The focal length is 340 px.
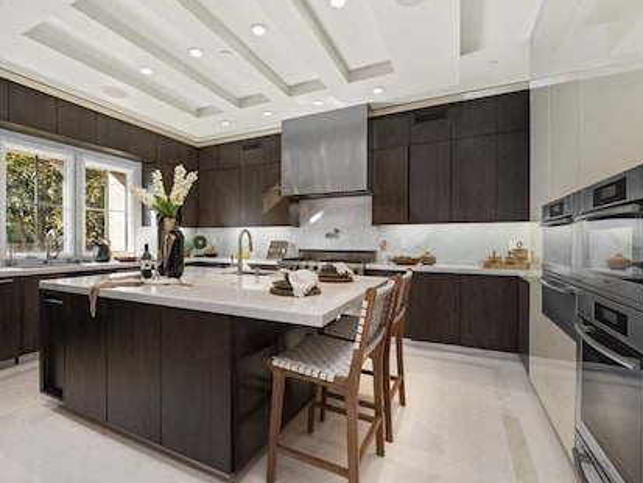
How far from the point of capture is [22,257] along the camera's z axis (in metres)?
3.35

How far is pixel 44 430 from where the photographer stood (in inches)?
74.6

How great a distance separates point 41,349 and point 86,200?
2449 mm

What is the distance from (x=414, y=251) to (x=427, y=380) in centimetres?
180

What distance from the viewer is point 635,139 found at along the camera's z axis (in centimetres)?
128

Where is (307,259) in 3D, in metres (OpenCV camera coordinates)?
(-0.22, 0.24, 4.55)

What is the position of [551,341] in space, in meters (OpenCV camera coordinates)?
(1.32, 0.59, 2.08)

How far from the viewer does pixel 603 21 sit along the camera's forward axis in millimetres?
1519

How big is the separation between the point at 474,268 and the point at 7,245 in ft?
15.6

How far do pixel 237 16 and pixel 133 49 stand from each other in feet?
3.09

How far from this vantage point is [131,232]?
4625 millimetres

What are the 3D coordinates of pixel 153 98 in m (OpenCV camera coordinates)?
(-1.87, -1.56, 3.61)

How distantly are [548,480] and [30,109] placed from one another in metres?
4.82

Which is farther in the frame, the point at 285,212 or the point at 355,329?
the point at 285,212

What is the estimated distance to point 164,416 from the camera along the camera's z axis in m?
1.67

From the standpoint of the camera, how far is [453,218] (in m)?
3.78

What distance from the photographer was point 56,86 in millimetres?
3260

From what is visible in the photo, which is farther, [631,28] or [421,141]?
[421,141]

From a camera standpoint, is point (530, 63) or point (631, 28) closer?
point (631, 28)

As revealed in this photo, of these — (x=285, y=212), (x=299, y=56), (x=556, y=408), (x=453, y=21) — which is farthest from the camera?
(x=285, y=212)

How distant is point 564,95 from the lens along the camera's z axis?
2.00 m

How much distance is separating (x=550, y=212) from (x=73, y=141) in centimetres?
442

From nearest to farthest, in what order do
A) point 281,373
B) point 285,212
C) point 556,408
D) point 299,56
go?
1. point 281,373
2. point 556,408
3. point 299,56
4. point 285,212
